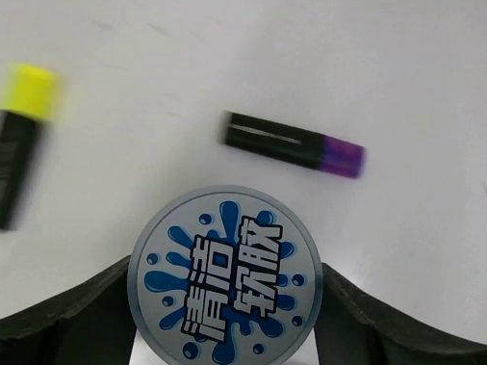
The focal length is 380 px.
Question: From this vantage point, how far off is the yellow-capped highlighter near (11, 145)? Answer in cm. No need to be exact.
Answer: 23 centimetres

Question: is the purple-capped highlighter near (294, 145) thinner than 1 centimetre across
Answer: no

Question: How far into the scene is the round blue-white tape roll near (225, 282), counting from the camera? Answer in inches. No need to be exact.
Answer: 4 inches

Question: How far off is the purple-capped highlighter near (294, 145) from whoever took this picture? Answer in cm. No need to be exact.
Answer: 27 centimetres

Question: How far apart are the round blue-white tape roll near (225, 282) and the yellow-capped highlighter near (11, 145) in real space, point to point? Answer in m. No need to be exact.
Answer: 0.19 metres

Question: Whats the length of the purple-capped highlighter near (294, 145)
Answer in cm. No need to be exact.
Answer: 11 centimetres

